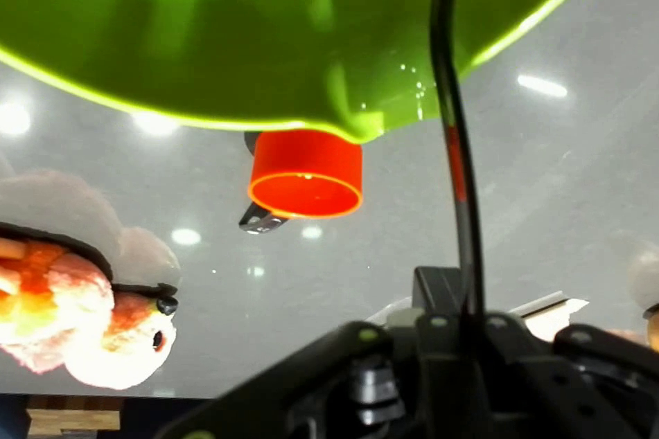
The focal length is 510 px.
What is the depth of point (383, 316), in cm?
52.6
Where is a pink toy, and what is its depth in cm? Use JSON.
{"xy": [71, 304], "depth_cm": 35.3}
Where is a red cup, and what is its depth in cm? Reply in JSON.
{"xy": [308, 172], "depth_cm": 25.0}
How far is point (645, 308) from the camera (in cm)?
55.8
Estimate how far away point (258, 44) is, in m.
0.173
